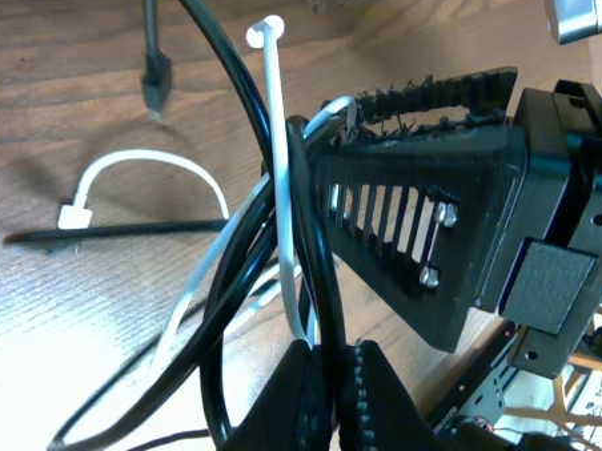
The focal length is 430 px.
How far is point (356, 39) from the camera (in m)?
0.381
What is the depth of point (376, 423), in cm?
6.1
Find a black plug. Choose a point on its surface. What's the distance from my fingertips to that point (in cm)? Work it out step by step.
Where the fingertips would meet: at (331, 364), depth ≈ 9.5 cm
Black plug: at (156, 80), depth ≈ 27.7 cm
Ahead = object depth - fingertip depth = 27.7 - 9.5 = 18.2 cm
Right of the fingertips ≈ -11.5 cm
Down from the fingertips ≈ -11.8 cm
Distance = √(ahead² + right² + down²) = √(18.2² + (-11.5)² + (-11.8)²) = 24.6 cm
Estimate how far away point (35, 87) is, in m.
0.236
